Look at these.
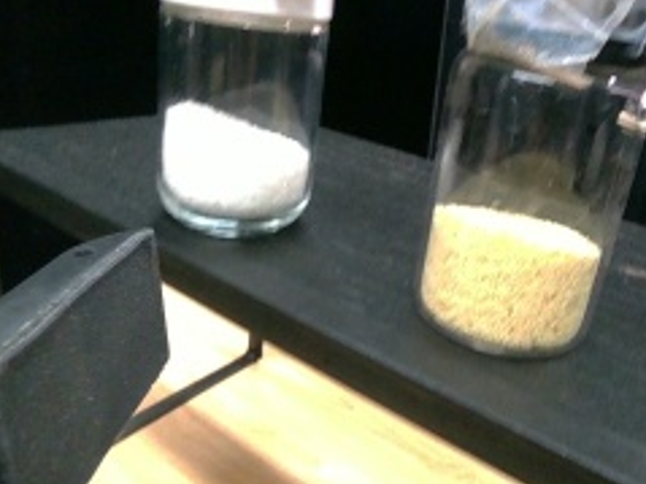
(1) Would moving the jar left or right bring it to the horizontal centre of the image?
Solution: left
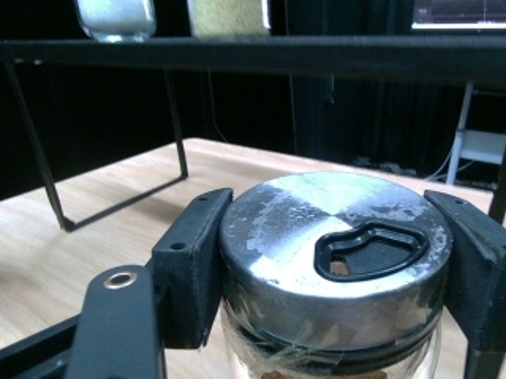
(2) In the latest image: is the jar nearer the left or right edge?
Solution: left
